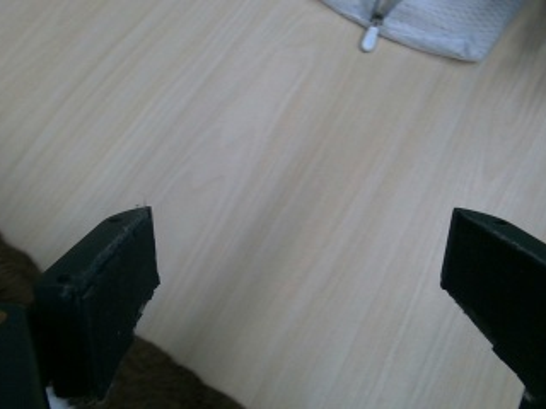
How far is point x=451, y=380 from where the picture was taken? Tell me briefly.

In this image, the depth of point x=451, y=380 is roughly 23.3cm.

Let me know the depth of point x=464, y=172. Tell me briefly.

Along the camera's viewing axis, point x=464, y=172 is 27.4cm out.

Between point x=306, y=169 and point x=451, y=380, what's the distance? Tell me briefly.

Point x=306, y=169 and point x=451, y=380 are 16.7cm apart.

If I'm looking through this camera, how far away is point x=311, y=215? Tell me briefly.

Looking through the camera, point x=311, y=215 is about 26.0cm away.

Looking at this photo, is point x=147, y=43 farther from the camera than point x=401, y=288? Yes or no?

Yes.

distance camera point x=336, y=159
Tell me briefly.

Point x=336, y=159 appears at a camera distance of 27.3cm.

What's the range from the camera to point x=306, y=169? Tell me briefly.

Point x=306, y=169 appears at a camera distance of 27.0cm.

